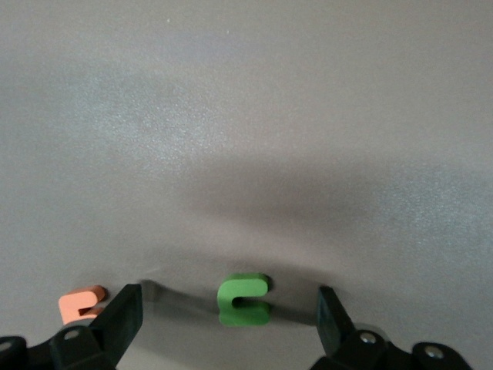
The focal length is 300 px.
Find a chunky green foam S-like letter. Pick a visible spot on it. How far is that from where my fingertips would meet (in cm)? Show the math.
Where the fingertips would meet: pixel (230, 301), depth ≈ 16.4 cm
Chunky green foam S-like letter: pixel (236, 311), depth ≈ 14.0 cm
Ahead = object depth − fingertip depth = 14.0 − 16.4 = -2.4 cm
Right of the fingertips ≈ 0.5 cm
Down from the fingertips ≈ -0.4 cm
Total distance = √(ahead² + right² + down²) = √((-2.4)² + 0.5² + (-0.4)²) = 2.5 cm
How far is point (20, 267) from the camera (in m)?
0.151
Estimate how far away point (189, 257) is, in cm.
14.6
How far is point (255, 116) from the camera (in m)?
0.137
